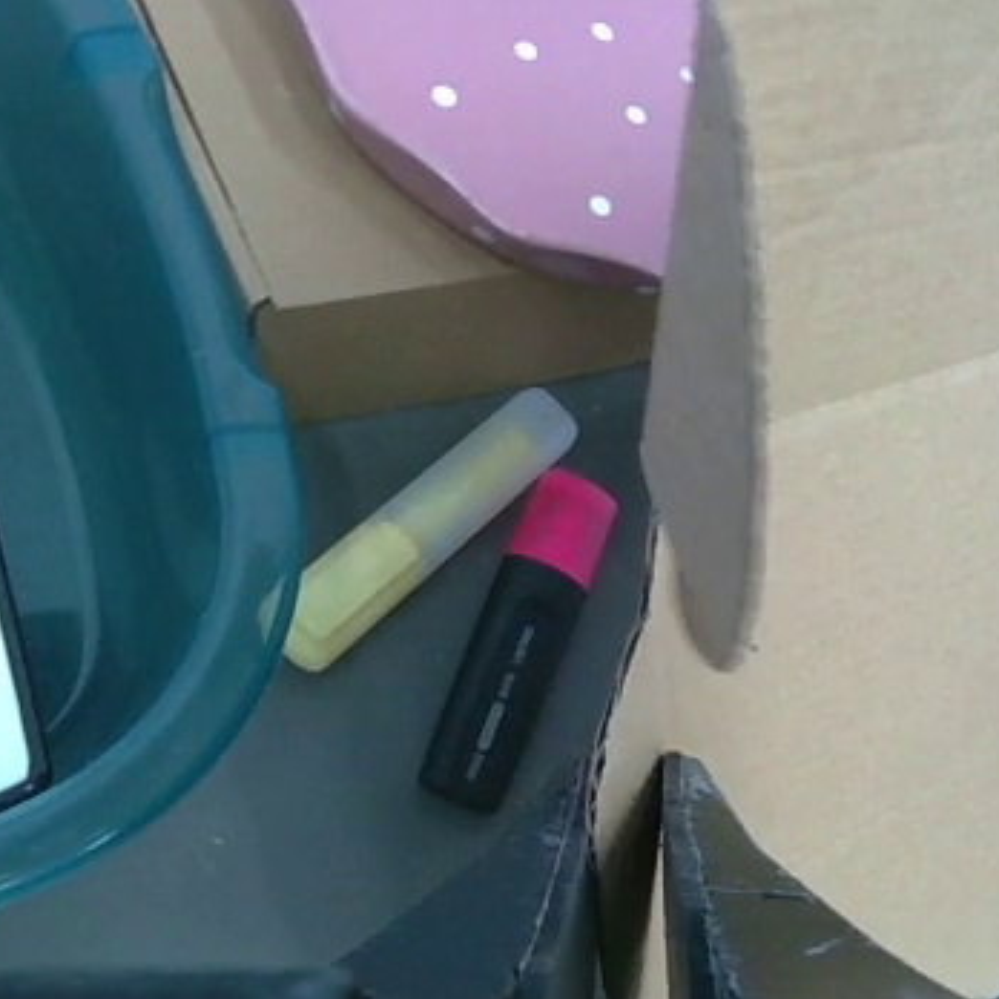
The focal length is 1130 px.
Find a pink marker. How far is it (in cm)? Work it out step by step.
Position in the image: (538, 589)
Edges: (476, 623), (561, 657)
Span in the image = sqrt((561 - 476)**2 + (657 - 623)**2) = 92 px
Real span ~ 2.7 cm
Depth = focal length * real span / span in the image = 1130 * 2.7 / 92 = 33.2 cm
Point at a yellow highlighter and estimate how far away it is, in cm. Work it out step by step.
Position in the image: (354, 584)
Edges: (394, 497), (446, 555)
Span in the image = sqrt((446 - 394)**2 + (555 - 497)**2) = 78 px
Real span ~ 2.2 cm
Depth = focal length * real span / span in the image = 1130 * 2.2 / 78 = 31.9 cm
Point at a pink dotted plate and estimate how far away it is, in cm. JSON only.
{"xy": [512, 81], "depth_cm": 31.0}
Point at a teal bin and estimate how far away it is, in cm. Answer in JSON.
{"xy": [124, 426], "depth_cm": 26.9}
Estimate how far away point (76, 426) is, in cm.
28.8
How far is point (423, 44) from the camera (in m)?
0.301
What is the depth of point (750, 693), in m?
0.166
